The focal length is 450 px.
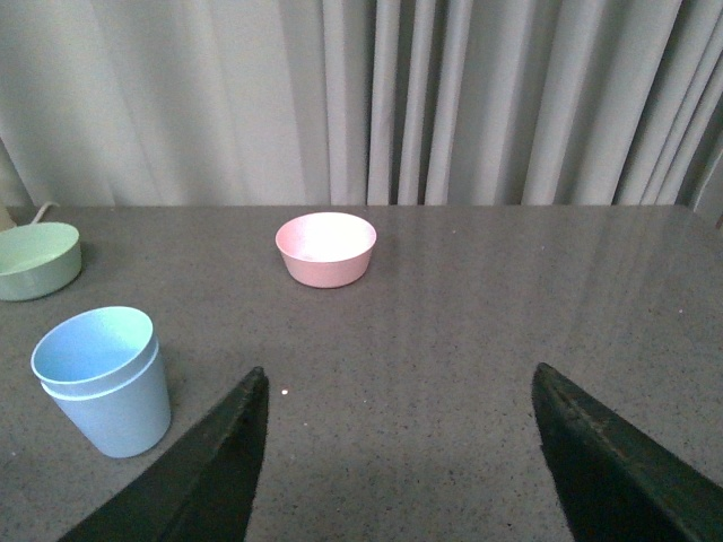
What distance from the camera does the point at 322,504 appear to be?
1.021ft

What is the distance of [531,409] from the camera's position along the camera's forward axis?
379 mm

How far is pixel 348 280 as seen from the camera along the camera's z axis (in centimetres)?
52.7

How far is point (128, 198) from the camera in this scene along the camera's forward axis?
73.8cm

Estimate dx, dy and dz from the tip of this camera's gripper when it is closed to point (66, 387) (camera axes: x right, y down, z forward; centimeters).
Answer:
(-19.6, 4.9, 18.4)

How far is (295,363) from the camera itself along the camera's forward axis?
42.6 centimetres

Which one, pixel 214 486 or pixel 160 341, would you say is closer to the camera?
pixel 214 486

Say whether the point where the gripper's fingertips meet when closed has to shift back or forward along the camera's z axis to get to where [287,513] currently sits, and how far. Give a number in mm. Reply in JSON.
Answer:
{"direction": "forward", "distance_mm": 205}

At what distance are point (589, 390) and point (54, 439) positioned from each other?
0.450 meters

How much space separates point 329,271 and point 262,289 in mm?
85

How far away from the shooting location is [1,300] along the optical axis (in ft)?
1.671

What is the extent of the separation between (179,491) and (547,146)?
0.719 m

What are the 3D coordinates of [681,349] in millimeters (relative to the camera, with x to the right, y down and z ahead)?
(317, 73, 442)

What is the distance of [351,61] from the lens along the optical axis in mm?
592

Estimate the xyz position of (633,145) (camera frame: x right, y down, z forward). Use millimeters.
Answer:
(410, -199, 674)

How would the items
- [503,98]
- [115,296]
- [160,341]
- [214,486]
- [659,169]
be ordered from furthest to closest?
[659,169], [503,98], [115,296], [160,341], [214,486]

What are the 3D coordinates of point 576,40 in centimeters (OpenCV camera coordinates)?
(28.0, -30.8, 58.0)

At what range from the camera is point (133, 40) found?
59.2 centimetres

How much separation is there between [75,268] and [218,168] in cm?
26.2

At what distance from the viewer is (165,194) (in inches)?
28.39

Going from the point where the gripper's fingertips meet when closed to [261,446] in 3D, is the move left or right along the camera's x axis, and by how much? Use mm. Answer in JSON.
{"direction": "left", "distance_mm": 29}

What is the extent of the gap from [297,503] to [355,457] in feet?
0.175

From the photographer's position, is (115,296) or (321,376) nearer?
(321,376)

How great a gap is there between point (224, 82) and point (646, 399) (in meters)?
0.625

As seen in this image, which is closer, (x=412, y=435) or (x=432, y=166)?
(x=412, y=435)

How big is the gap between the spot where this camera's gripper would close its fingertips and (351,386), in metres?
0.311

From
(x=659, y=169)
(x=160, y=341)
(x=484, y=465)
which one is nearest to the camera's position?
(x=484, y=465)
